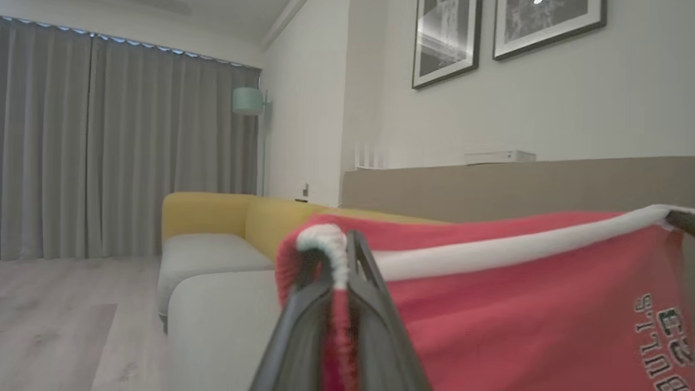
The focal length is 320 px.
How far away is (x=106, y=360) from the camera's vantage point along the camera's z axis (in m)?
1.253

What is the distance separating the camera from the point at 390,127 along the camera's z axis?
2.049 metres

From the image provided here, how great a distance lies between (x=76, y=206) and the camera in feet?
9.470

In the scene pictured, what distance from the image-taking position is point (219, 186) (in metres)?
3.548

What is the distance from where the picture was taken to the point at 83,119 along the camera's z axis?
291.0 centimetres

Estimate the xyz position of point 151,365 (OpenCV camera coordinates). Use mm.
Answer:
(-818, 708, 1246)

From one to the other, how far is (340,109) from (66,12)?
282.3 centimetres

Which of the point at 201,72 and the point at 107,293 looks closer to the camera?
the point at 107,293

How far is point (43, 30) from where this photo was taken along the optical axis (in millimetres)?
2737

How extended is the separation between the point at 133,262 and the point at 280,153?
170.0cm

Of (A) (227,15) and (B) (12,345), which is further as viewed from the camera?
(A) (227,15)

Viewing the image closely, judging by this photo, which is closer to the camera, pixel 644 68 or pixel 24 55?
pixel 644 68

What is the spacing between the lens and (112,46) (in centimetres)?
301.1

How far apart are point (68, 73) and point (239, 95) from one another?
60.50 inches

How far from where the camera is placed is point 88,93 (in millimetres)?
2923

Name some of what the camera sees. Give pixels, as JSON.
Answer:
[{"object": "red shorts", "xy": [509, 335]}]

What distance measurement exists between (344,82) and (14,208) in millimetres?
3117

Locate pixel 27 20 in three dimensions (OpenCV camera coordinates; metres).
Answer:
(-2.783, -1.534, 2.657)
